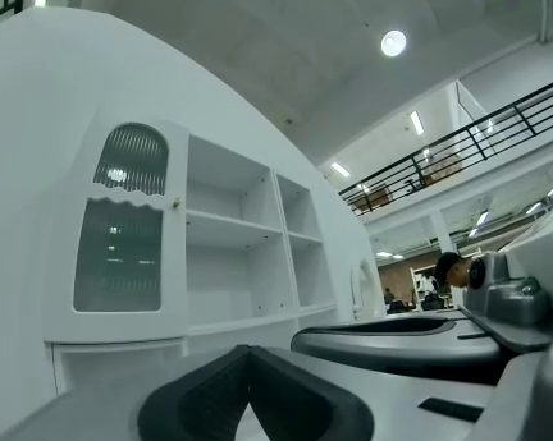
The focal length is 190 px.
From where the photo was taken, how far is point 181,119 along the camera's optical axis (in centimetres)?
96.7

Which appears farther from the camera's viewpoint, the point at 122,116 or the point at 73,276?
the point at 122,116

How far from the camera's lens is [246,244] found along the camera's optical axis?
81.8 cm

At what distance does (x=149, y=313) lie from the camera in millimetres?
310

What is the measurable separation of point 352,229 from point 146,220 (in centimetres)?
212.0

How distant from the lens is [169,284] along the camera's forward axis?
36.8 cm

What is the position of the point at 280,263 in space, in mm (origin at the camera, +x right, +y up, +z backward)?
(19, -164, -722)

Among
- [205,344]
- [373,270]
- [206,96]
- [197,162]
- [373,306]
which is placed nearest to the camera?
[205,344]

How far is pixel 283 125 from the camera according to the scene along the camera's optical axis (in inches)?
204.03

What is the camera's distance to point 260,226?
26.60 inches

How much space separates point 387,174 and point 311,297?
4.80 meters

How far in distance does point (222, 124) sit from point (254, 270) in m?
0.99

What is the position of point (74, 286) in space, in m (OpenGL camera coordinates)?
(-0.374, -0.111, -0.232)

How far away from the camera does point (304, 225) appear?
103.1 cm

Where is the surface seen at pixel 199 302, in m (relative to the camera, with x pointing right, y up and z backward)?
(-0.281, -0.298, -0.629)

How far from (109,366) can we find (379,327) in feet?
2.08

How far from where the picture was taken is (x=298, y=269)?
3.234 ft

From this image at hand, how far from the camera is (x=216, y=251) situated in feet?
2.56

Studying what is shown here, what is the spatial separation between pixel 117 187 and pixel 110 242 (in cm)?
13.6

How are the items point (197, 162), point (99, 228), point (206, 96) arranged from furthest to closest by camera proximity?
point (206, 96), point (197, 162), point (99, 228)

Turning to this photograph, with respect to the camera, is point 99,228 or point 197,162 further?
point 197,162

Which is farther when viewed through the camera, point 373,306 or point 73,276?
point 373,306

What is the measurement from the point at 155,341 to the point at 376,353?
1.375 ft
